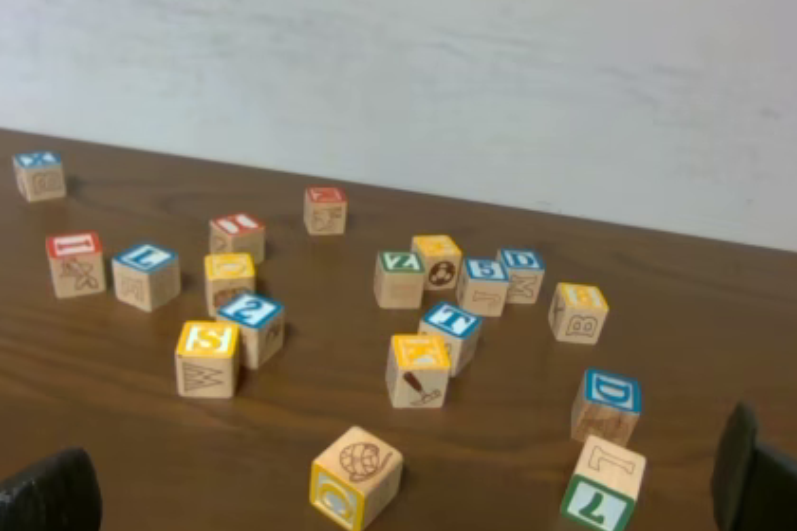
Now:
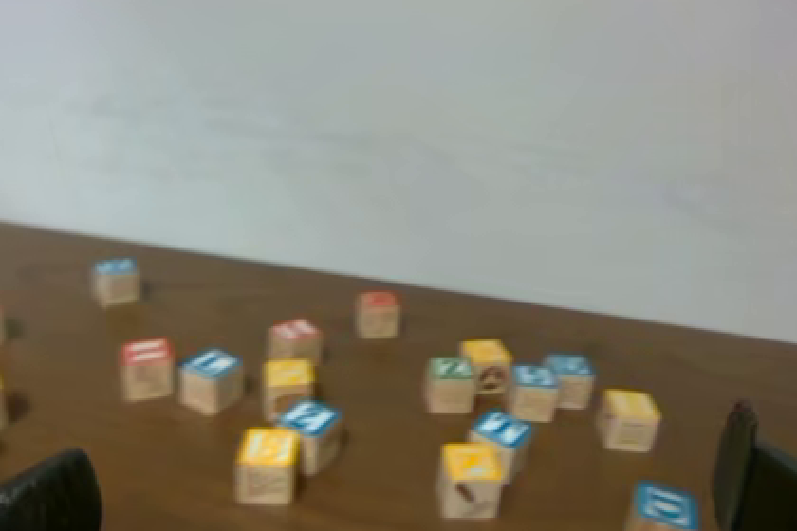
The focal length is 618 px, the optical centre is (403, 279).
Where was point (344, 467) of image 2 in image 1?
[288, 360]
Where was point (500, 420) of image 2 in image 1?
[449, 311]
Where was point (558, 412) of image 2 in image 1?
[508, 306]
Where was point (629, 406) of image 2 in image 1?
[579, 299]
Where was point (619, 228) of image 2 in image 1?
[574, 123]
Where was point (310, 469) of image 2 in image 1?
[252, 361]
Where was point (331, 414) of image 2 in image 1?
[274, 307]
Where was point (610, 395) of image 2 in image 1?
[561, 288]
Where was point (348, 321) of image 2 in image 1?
[292, 218]
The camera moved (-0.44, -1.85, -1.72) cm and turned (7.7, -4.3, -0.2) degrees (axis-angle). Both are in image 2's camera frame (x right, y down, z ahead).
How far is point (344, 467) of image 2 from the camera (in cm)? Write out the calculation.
Match in image 1: (288, 360)
Lens distortion: small
Without the rotation = (288, 360) rotated by (-7.7, 4.3, 0.2) degrees = (333, 445)
Shift in y = 445 - 467 = -22 px
Pixels from centre = 445 - 279 = 166 px
Depth = (focal length * move down - pixels from centre * move ahead) / shift = (618 * (-1.85) - 166 * (-1.72)) / (-22) = (-1143.3 - (-285.52)) / (-22) = -857.78 / (-22) = 39.0 cm
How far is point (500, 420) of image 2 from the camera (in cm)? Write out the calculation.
Match in image 1: (449, 311)
Lens distortion: small
Without the rotation = (449, 311) rotated by (-7.7, 4.3, 0.2) degrees = (497, 396)
Shift in y = 396 - 420 = -24 px
Pixels from centre = 396 - 279 = 117 px
Depth = (focal length * move down - pixels from centre * move ahead) / shift = (618 * (-1.85) - 117 * (-1.72)) / (-24) = (-1143.3 - (-201.24)) / (-24) = -942.06 / (-24) = 39.3 cm
